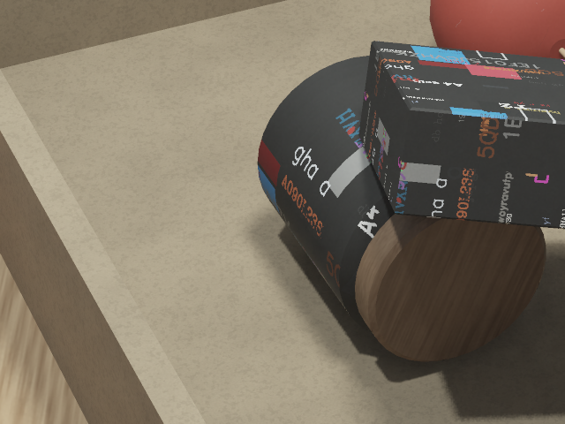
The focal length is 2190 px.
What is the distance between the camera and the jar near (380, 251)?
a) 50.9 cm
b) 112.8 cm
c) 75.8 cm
c) 75.8 cm
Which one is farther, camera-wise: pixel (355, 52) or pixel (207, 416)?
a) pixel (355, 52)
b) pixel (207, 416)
a) pixel (355, 52)
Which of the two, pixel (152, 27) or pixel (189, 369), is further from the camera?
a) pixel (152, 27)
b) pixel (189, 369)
a) pixel (152, 27)
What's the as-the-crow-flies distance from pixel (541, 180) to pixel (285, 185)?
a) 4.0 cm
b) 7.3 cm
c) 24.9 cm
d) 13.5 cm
d) 13.5 cm
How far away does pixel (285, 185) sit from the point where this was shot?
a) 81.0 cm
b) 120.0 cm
a) 81.0 cm
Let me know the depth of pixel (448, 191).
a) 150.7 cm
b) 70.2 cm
b) 70.2 cm
